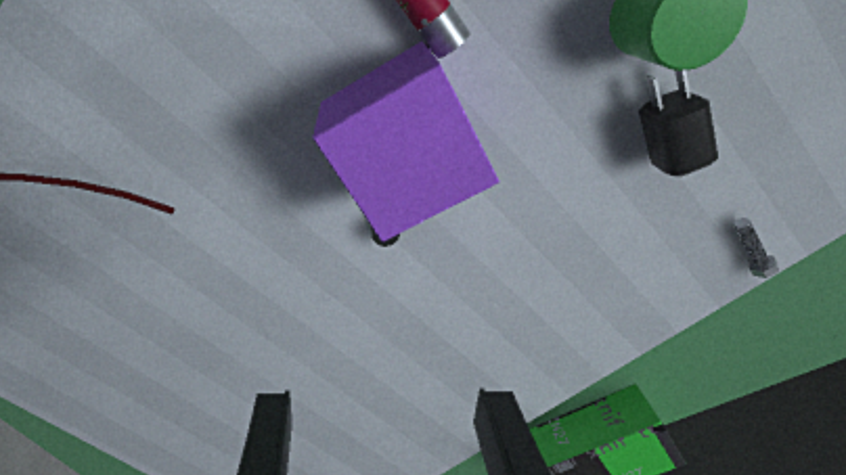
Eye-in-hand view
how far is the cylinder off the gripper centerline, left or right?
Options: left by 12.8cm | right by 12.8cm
right by 12.8cm
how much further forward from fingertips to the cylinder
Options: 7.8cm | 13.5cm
13.5cm
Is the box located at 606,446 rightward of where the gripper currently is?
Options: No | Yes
Yes
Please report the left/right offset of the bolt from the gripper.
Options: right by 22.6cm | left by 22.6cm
right by 22.6cm
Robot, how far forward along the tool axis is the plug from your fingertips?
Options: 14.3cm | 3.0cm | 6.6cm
14.3cm
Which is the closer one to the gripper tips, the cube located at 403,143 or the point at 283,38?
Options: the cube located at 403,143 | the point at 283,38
the cube located at 403,143
